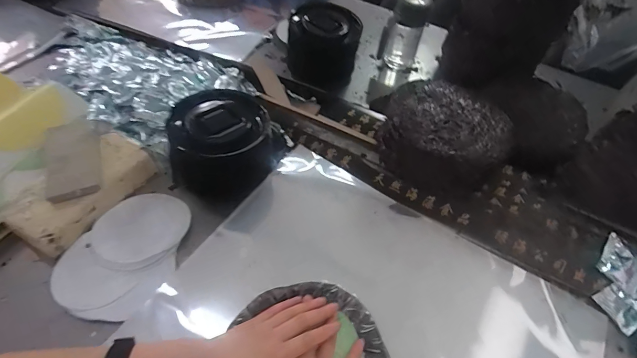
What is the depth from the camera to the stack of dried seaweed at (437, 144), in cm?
63.2
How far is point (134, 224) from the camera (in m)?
0.55
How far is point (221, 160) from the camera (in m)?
0.54
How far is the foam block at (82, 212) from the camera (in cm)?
55.6
